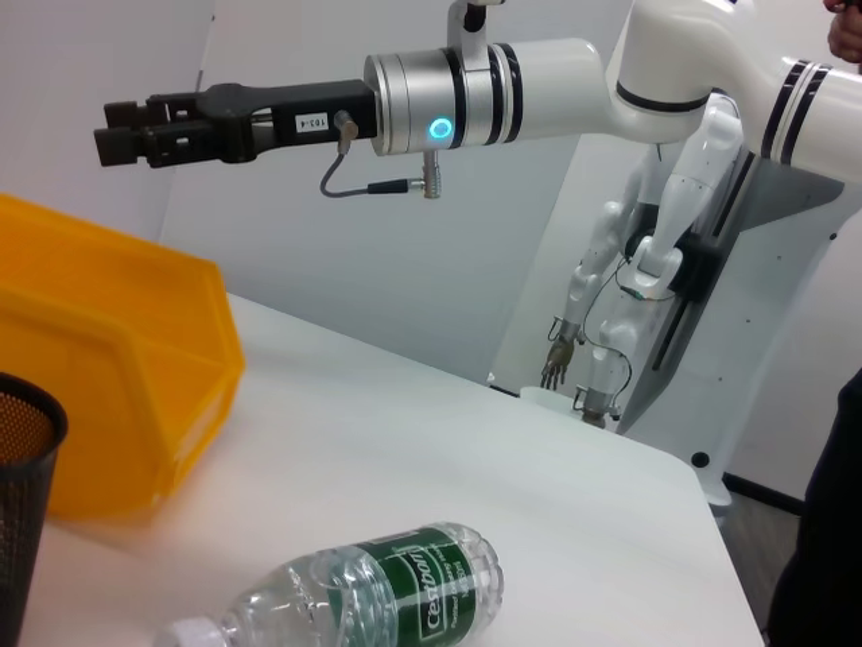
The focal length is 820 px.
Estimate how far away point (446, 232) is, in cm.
85.6
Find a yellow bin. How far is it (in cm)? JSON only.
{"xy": [108, 390], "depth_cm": 39.3}
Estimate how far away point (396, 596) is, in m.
0.372
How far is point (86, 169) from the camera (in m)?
0.674
